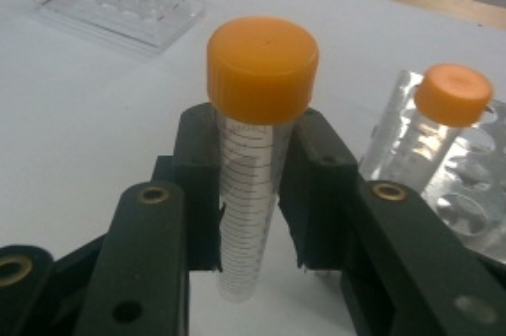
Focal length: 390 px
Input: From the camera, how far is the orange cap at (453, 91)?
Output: It's 11.9 cm away.
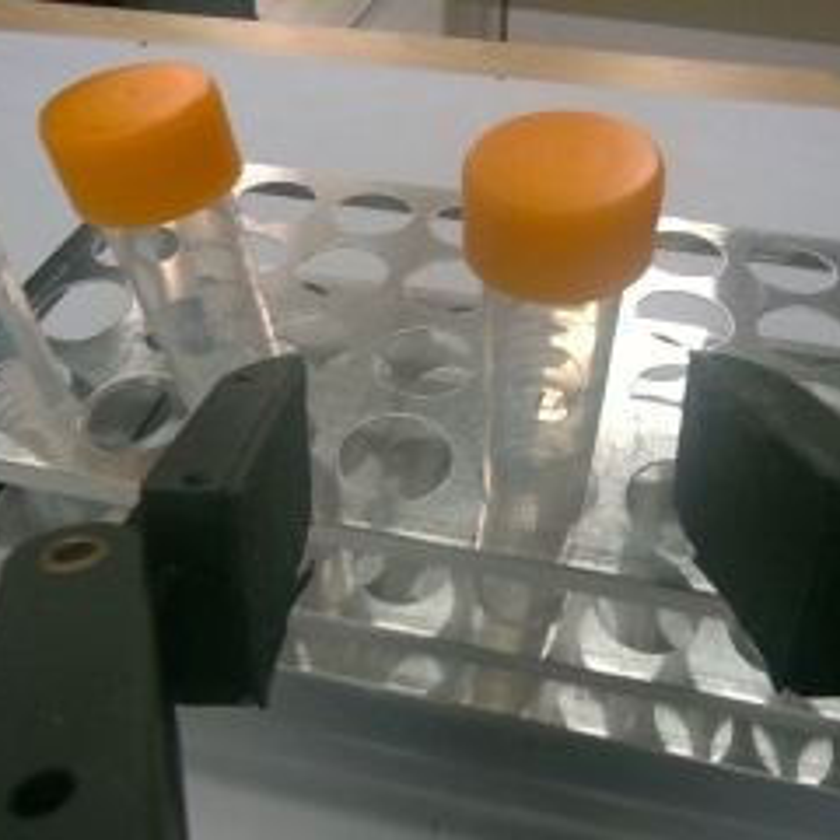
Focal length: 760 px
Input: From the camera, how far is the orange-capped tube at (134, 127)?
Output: It's 8.2 cm away.
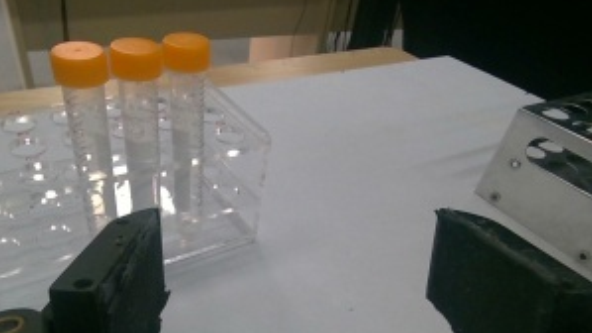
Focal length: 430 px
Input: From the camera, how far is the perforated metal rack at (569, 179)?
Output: It's 29.1 cm away.
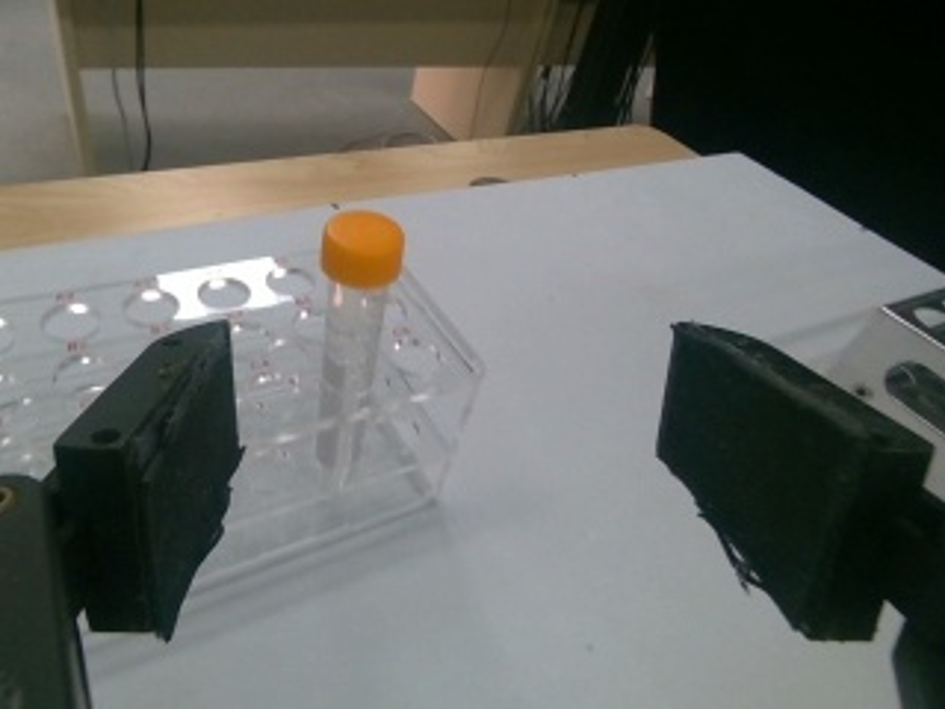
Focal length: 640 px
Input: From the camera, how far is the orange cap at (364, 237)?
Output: It's 16.1 cm away.
